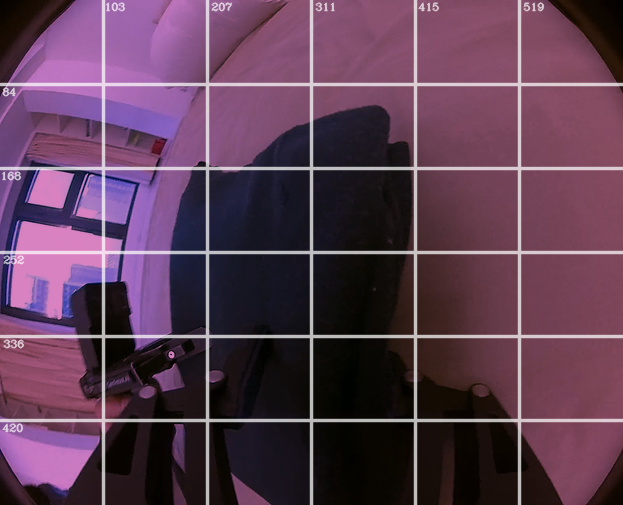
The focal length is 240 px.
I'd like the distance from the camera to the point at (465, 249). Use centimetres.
9.9

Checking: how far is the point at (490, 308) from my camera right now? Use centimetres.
8.6

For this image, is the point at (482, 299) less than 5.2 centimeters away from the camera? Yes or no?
no

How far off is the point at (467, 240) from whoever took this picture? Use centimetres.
9.8

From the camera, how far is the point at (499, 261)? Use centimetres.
8.6

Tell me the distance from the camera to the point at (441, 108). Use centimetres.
11.1

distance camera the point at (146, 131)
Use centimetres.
151.6

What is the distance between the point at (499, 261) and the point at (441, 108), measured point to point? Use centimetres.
10.3

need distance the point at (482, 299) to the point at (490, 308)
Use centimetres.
0.6

